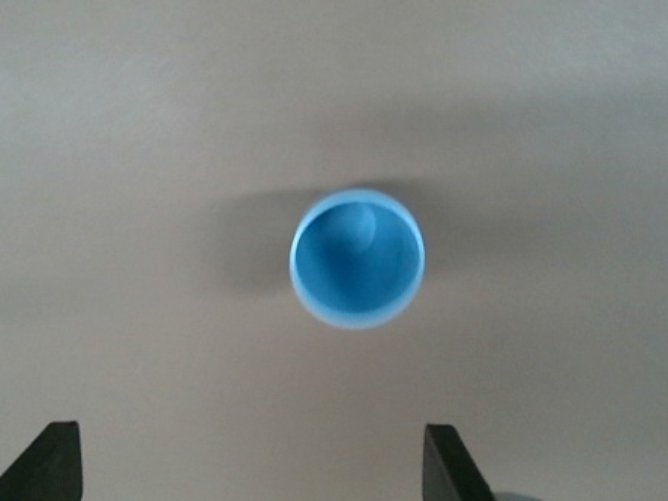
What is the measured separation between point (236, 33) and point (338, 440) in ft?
1.061

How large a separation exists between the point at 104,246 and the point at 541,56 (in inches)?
13.56

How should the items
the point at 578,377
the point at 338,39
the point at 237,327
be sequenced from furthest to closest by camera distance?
the point at 578,377 > the point at 237,327 > the point at 338,39

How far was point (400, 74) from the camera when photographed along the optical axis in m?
0.412

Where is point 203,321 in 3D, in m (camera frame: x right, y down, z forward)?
(-0.101, 0.055, 0.443)

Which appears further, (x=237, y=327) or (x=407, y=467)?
(x=407, y=467)

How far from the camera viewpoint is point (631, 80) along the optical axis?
429mm

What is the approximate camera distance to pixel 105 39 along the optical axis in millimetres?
387

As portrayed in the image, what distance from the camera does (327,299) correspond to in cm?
36.1

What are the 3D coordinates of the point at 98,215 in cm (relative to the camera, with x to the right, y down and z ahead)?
(-17.4, -2.6, 41.6)

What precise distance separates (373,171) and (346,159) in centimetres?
2.2

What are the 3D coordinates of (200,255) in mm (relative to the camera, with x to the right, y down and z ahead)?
(-100, 4, 430)

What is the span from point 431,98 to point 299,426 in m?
0.274

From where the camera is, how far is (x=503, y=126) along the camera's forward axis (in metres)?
0.428

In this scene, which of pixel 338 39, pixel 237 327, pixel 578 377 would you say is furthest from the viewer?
pixel 578 377

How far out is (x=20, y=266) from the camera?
41.9cm

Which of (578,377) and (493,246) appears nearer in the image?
(493,246)

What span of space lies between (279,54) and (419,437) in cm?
31.9

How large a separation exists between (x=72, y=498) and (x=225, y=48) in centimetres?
32.5

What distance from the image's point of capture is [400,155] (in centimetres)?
42.6

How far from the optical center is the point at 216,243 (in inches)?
16.89

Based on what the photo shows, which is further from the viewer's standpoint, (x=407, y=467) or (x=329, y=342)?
(x=407, y=467)

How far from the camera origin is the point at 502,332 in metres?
0.467
